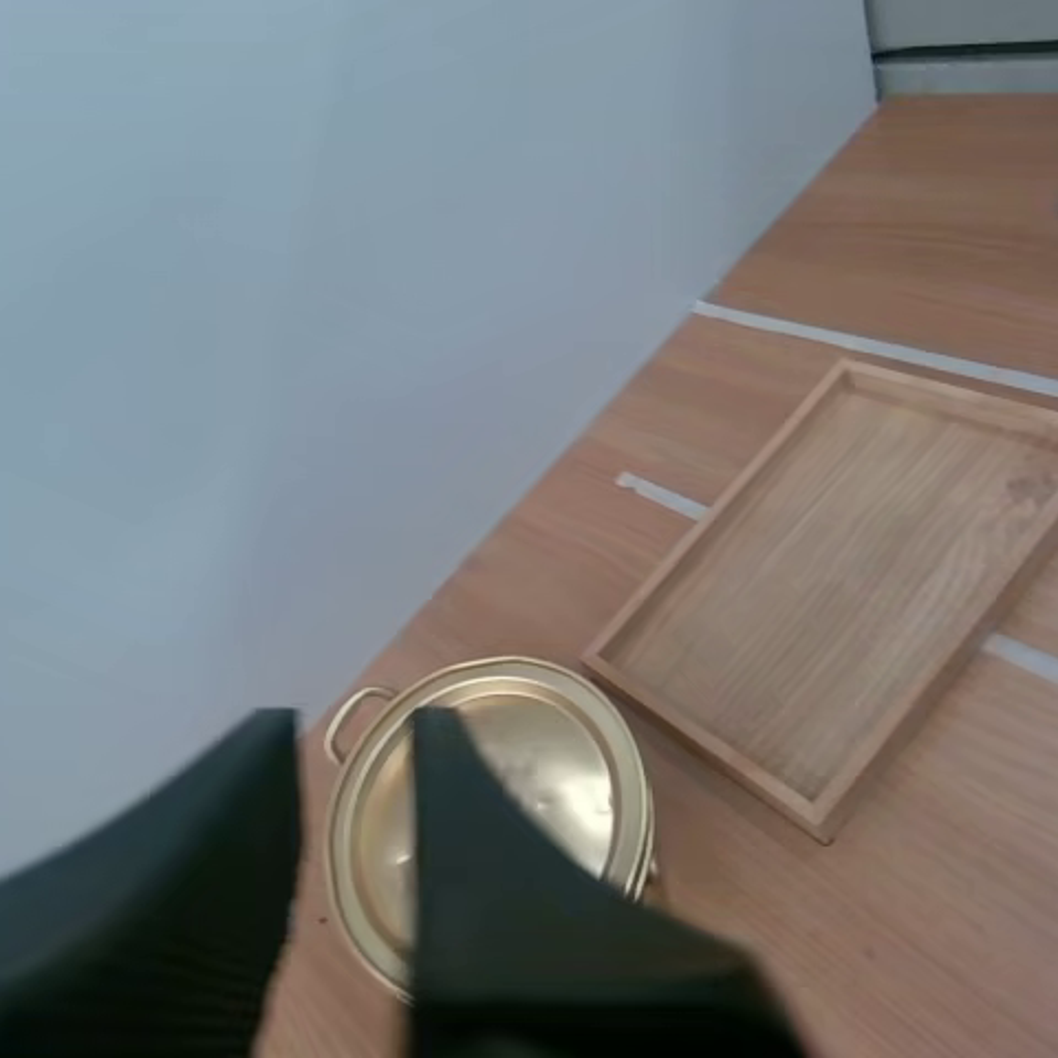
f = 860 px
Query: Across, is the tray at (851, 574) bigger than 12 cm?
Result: Yes.
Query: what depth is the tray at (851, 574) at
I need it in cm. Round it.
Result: 47 cm.
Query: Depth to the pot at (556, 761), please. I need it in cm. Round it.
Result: 41 cm.
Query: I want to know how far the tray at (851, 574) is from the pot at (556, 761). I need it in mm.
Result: 200 mm.
